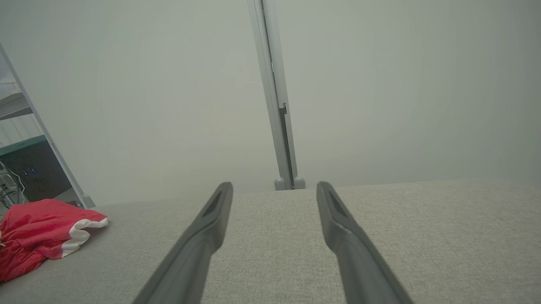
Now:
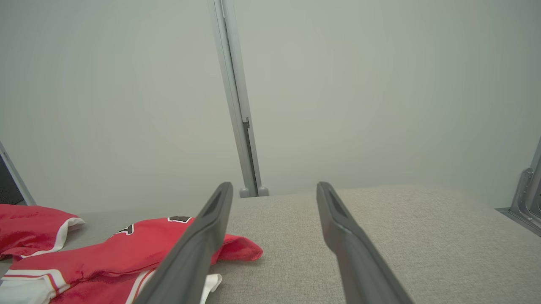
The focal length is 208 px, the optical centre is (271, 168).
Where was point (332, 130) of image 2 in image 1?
[380, 115]
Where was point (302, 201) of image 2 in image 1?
[354, 196]
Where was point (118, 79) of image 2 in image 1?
[153, 67]
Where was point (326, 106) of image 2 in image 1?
[374, 88]
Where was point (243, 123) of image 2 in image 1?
[280, 109]
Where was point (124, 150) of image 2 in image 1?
[162, 139]
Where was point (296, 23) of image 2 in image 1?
out of view
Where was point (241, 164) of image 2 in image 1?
[277, 153]
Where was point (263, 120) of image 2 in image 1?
[301, 105]
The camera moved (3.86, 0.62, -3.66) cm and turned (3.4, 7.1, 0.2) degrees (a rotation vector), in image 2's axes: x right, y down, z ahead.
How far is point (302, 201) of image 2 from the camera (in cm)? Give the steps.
In image 1: (354, 196)
Lens distortion: small
Corrected for the turn = (354, 196) rotated by (-3.4, -7.1, -0.2) degrees = (326, 207)
Disparity in x = 326 − 302 = 24 px
Pixels from centre = 326 − 271 = 55 px
Depth = (focal length × move right − pixels from centre × move ahead) / disparity = (208 × 3.86 − 55 × (-3.66)) / 24 = (802.88 − (-201.3)) / 24 = 1004.18 / 24 = 41.8 cm
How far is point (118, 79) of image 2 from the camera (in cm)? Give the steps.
In image 1: (153, 67)
Lens distortion: small
Corrected for the turn = (153, 67) rotated by (-3.4, -7.1, -0.2) degrees = (120, 75)
Disparity in y = 75 − 79 = -4 px, too small to triangulate
Depth ≈ 68.1 cm
